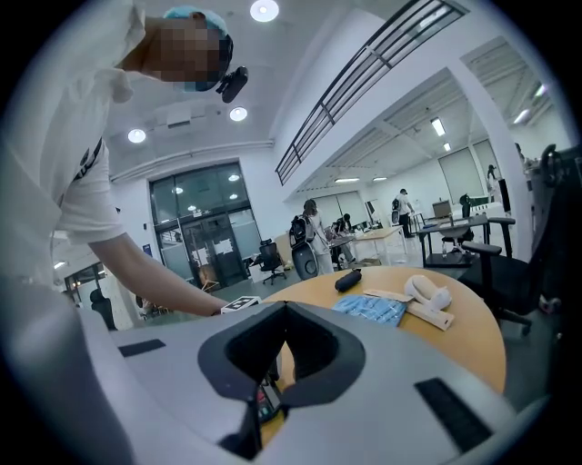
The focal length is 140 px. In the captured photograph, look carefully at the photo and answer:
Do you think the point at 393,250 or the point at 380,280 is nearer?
the point at 380,280

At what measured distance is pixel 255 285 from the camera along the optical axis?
3.521 metres

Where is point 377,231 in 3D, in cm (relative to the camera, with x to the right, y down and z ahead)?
(229.3, -11.2, 310.1)

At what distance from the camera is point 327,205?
205.70 inches

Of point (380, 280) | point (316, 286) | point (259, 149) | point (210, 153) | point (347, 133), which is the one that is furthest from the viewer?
point (259, 149)

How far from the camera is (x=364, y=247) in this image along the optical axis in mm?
3451

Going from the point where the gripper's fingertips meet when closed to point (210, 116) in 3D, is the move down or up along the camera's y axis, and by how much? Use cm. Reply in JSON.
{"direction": "up", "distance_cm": 334.5}

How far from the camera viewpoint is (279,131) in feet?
13.003

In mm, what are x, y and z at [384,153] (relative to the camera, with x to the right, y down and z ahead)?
(2483, -2118, 2766)

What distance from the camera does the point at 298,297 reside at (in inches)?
28.06

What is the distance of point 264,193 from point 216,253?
254.5 centimetres

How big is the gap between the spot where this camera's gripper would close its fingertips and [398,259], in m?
3.499

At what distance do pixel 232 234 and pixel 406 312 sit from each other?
4.585m

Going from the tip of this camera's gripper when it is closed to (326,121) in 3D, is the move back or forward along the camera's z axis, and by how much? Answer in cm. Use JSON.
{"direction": "forward", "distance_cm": 223.0}

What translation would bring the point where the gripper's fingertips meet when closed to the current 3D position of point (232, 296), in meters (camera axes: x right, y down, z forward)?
(-1.365, 1.478, 3.038)

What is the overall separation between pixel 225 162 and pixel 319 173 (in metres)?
3.306

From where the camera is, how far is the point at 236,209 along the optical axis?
4.449 meters

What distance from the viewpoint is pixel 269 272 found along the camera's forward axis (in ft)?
12.191

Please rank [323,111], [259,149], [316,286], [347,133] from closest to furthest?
[316,286]
[347,133]
[323,111]
[259,149]

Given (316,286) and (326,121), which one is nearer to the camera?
(316,286)

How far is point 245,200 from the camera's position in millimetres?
4575

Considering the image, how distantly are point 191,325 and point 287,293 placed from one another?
806 mm

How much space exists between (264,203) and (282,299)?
4.155 metres

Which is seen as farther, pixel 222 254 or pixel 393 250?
pixel 222 254

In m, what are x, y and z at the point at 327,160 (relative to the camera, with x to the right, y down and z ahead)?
(0.861, -1.598, 2.629)

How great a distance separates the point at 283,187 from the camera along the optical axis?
4.636 meters

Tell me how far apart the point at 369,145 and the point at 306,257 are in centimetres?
286.2
